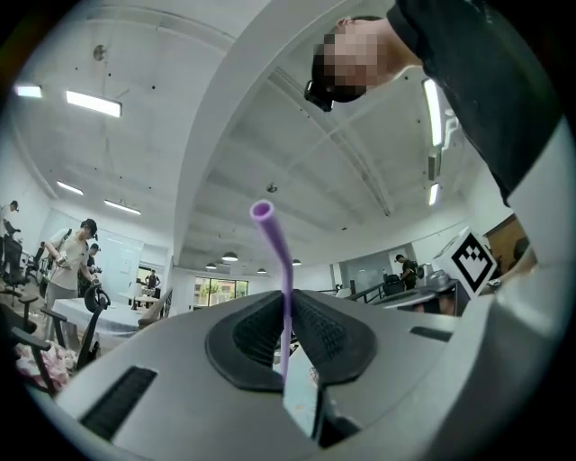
Work out how much farther the surface at (x=313, y=125) lies from the camera than the surface at (x=191, y=197) does. [centimetres] No need to be exact. Say it as you would aloud.
=> Fifty-eight centimetres.
Checking: how far is the surface at (x=229, y=228) from my camera right now in centimetres? No need to be exact. Say it as you would aloud.
=> Four hundred eighty centimetres.
How far is the surface at (x=229, y=228) away from the surface at (x=330, y=284) in centimetres? No need to be exact. Say it as you would aloud.
=> Four hundred seventy-four centimetres.
camera to the surface at (x=217, y=245) distance pls
[centimetres] No need to be exact. Say it as you would aloud.
=> Five hundred ninety-three centimetres.
Is the surface at (x=261, y=266) or is the surface at (x=330, y=284) the farther one from the camera?
=> The surface at (x=261, y=266).
Tell me the distance from the camera to the surface at (x=398, y=211). [centimetres] No need to be exact. Say it as you would aloud.
=> Four hundred twenty-nine centimetres.
